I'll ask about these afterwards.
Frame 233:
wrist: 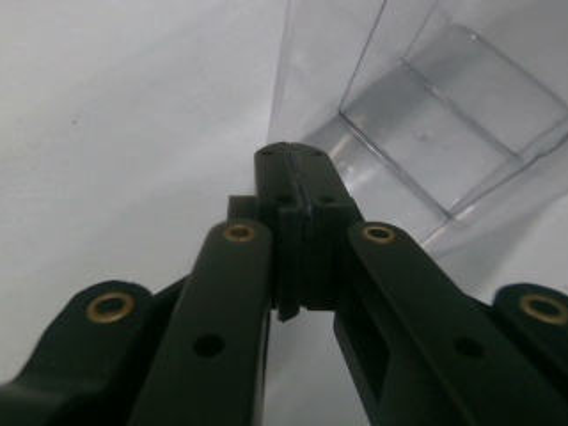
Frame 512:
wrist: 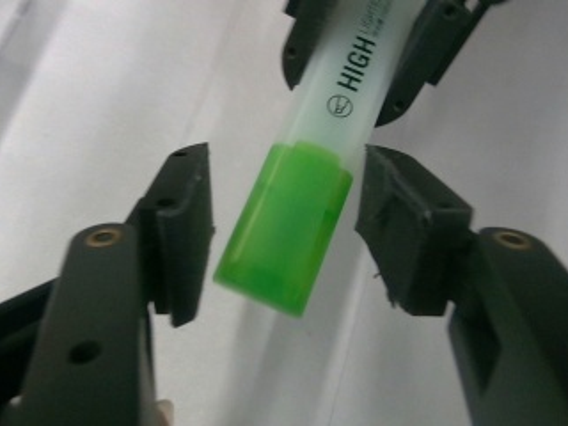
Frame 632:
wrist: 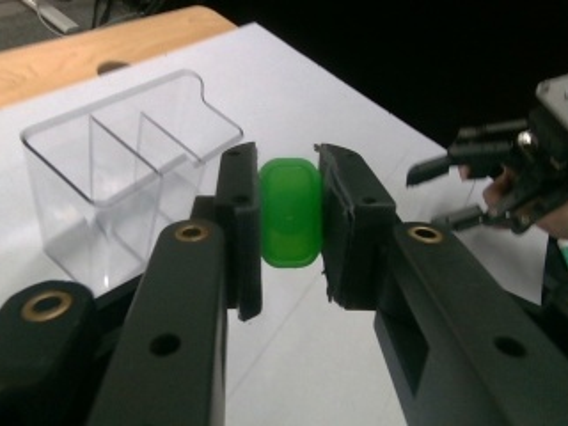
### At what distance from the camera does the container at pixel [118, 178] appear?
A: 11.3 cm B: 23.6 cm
B

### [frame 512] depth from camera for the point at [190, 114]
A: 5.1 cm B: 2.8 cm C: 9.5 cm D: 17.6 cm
D

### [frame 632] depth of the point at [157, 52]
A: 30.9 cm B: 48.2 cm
B

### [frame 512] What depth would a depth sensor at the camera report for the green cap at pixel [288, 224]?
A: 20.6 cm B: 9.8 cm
B

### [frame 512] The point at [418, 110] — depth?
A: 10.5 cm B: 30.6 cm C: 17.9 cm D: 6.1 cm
C

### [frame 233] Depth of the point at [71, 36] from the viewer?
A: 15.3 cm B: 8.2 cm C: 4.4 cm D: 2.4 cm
A

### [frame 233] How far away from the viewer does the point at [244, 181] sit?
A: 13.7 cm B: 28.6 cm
A

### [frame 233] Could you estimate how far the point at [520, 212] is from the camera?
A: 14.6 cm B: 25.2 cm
A

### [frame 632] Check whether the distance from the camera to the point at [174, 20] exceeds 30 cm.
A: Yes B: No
A

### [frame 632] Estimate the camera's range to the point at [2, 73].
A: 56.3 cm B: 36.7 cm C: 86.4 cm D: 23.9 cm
B

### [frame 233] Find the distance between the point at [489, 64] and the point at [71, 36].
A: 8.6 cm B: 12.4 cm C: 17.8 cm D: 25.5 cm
C

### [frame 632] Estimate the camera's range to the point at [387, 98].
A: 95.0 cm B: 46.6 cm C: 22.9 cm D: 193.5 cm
A

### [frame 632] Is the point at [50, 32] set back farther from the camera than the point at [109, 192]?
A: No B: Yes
B

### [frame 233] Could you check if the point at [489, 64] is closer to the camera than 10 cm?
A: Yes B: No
B

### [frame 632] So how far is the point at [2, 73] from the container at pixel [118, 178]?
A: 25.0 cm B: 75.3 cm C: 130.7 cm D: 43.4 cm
A

